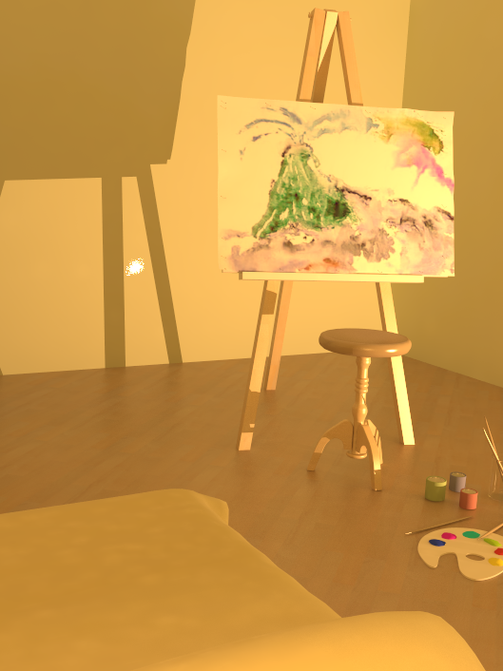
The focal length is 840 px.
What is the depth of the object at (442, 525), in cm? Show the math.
Edges: (406, 535), (472, 516)
True span ≈ 23.0 cm
Span in pixels = √((472 − 406)² + (535 − 516)²) = 69 px
Distance = focal length × true span ÷ span in pixels = 840 × 23.0 ÷ 69 = 280.0 cm
